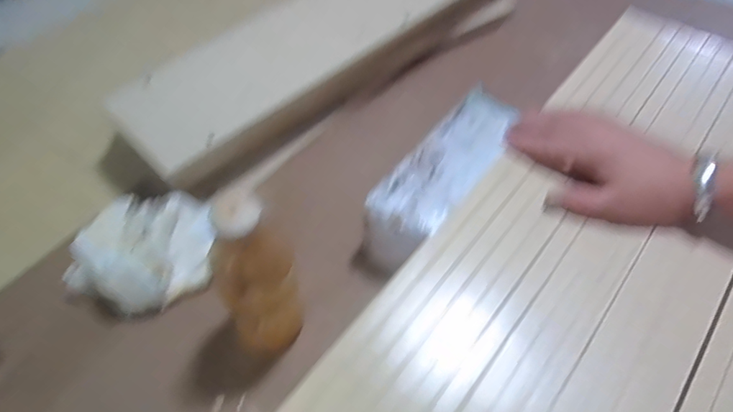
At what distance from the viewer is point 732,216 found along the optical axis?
1.242ft

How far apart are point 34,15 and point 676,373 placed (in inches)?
48.71

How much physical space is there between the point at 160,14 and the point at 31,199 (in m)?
0.68

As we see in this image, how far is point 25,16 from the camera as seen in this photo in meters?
1.01

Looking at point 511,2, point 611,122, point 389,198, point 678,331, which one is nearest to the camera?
point 678,331

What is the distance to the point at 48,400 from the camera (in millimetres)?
513

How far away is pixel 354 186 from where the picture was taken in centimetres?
85.8

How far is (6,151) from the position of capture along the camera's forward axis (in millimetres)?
663

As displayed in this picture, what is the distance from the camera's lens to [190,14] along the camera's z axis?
1.17 metres

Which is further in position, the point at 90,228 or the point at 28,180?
the point at 28,180

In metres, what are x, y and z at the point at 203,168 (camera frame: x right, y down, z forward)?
(-0.187, -0.043, 0.569)

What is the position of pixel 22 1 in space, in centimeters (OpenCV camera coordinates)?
(-69.7, -41.4, 100.6)

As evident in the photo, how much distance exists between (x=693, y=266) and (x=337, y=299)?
34.8 cm

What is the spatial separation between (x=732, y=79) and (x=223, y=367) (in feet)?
2.02

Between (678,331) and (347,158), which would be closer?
(678,331)

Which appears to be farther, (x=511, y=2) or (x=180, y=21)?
(x=180, y=21)

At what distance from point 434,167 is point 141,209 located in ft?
1.09

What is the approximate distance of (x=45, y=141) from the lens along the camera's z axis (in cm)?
68.5

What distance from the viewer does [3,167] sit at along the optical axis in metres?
0.65

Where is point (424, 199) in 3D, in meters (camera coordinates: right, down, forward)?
(0.060, -0.007, 0.512)

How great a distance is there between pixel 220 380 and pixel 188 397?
0.112 ft

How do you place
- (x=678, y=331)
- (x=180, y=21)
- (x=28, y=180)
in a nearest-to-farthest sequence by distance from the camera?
(x=678, y=331) → (x=28, y=180) → (x=180, y=21)

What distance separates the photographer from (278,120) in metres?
0.60
